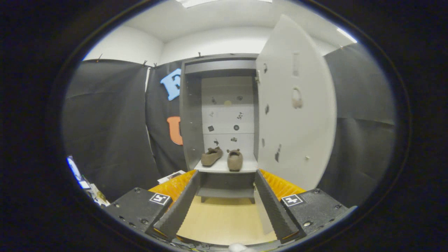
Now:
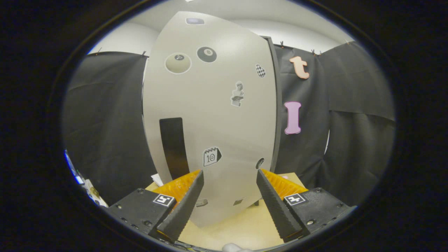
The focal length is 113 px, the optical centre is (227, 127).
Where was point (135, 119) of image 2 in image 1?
[140, 128]
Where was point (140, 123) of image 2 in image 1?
[144, 132]
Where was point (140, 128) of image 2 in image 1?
[144, 137]
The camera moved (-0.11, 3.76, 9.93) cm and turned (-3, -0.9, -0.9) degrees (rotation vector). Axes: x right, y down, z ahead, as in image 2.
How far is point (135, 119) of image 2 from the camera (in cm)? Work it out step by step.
Match in image 1: (140, 128)
Lens distortion: too large to triangulate
Depth by eye ≈ 78.7 cm
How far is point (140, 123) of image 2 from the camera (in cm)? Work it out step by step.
Match in image 1: (144, 132)
Lens distortion: too large to triangulate
Depth by eye ≈ 83.3 cm
